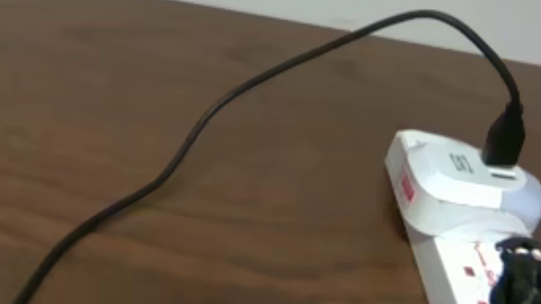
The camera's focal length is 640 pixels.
- how much further back is the surface at (x=500, y=50) compared to the surface at (x=402, y=146)
- Close to 26.8cm.
- Is the separation between the surface at (x=363, y=285) and the camera under 26cm?
- No.
- What's the distance to the surface at (x=312, y=79) from the camera position?
- It's roughly 52.2cm from the lens.
- Depth reading at the surface at (x=159, y=14)?
- About 57.1cm from the camera.
